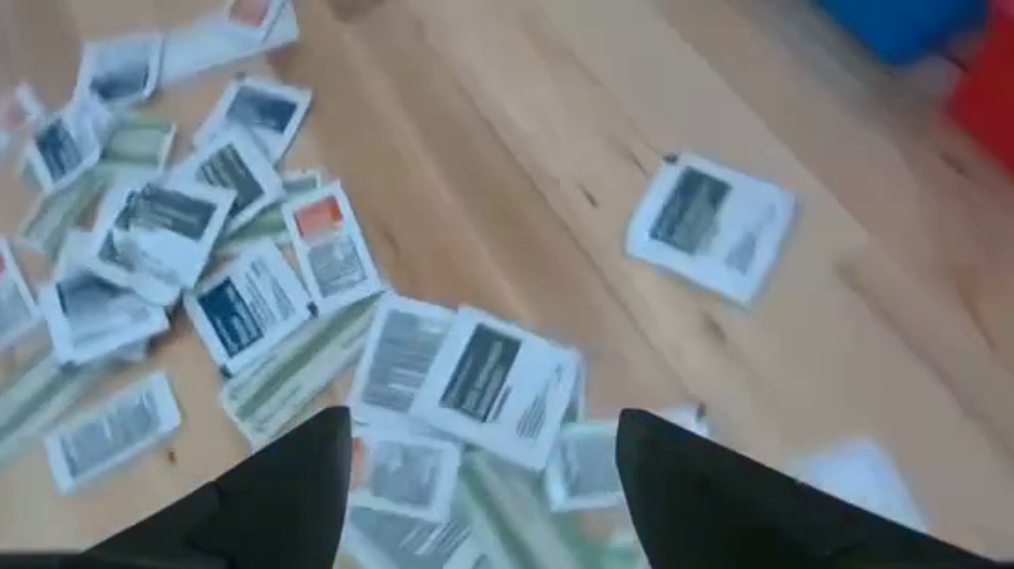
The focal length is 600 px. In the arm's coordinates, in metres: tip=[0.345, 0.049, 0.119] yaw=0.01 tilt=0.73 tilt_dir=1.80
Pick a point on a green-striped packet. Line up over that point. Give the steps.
Green-striped packet: pixel (271, 390)
Where the gripper would land: (521, 488)
Offset right in the image ≈ -0.104 m
Offset up in the image ≈ 0.042 m
Image right, in the arm's axes = (cos(yaw), sin(yaw)) = (cos(0.01), sin(0.01)) = (1.000, 0.010)
Image up, in the arm's axes = (-sin(yaw), cos(yaw)) = (-0.010, 1.000)
Move = offset right × image right + offset up × image up = -0.104 × (1.000, 0.010) + 0.042 × (-0.010, 1.000) = (-0.104, 0.041) m
Target = tip + move = (0.345, 0.049) + (-0.104, 0.041) = (0.241, 0.090) m
Distance to move = √((-0.104)² + 0.041²) = 0.112 m
Lined up already (within 0.02 m)? 0.112 ≥ 0.02, so no
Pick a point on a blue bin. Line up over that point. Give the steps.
Blue bin: pixel (901, 26)
Where the gripper would land: (521, 488)
Offset right in the image ≈ 0.160 m
Offset up in the image ≈ 0.171 m
Image right, in the arm's axes = (cos(yaw), sin(yaw)) = (cos(0.01), sin(0.01)) = (1.000, 0.010)
Image up, in the arm's axes = (-sin(yaw), cos(yaw)) = (-0.010, 1.000)
Move = offset right × image right + offset up × image up = 0.160 × (1.000, 0.010) + 0.171 × (-0.010, 1.000) = (0.158, 0.173) m
Target = tip + move = (0.345, 0.049) + (0.158, 0.173) = (0.503, 0.222) m
Distance to move = √(0.158² + 0.173²) = 0.234 m
Lined up already (within 0.02 m)? 0.234 ≥ 0.02, so no
